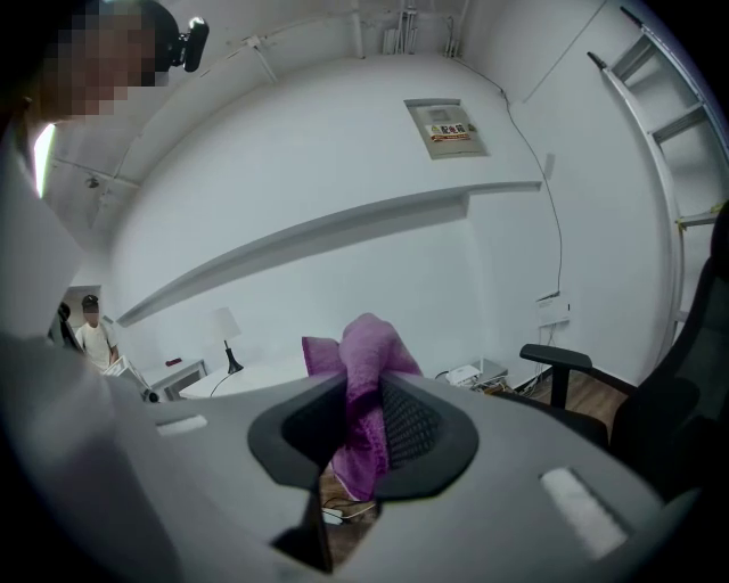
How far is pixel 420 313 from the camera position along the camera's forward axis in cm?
100.0

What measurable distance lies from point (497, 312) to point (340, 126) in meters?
1.540

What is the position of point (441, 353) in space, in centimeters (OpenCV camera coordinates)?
(46.5, 42.8, 100.2)

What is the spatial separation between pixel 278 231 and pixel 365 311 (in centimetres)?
69.0

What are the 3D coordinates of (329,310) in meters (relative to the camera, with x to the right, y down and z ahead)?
(-0.234, 0.148, 1.033)

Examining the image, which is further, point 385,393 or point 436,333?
point 436,333

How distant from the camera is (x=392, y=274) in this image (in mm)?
1000

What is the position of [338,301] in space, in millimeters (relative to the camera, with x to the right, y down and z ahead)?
(-176, 91, 1027)

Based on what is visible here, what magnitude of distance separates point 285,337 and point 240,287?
494 mm

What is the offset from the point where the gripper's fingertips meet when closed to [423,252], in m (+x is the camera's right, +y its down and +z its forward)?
(0.334, -0.255, 0.876)

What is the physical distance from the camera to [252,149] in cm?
89.8

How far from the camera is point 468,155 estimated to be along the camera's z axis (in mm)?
820

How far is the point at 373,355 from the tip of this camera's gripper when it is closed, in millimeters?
13

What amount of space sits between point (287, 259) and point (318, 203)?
411mm

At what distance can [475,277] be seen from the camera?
971 millimetres

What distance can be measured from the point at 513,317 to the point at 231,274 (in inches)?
77.77

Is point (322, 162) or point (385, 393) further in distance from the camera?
point (322, 162)

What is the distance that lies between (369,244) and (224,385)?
3.488 feet

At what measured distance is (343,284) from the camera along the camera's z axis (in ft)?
3.350

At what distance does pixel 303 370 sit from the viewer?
0.680 metres

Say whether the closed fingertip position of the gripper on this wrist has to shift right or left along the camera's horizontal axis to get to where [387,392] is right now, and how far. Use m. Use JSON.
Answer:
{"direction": "right", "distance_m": 0.019}

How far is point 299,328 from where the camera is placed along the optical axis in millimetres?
1053

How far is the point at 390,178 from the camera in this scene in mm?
841

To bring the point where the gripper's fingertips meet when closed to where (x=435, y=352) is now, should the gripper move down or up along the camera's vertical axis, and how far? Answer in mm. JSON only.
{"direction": "down", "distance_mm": 365}

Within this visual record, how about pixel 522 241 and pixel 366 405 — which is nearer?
pixel 366 405
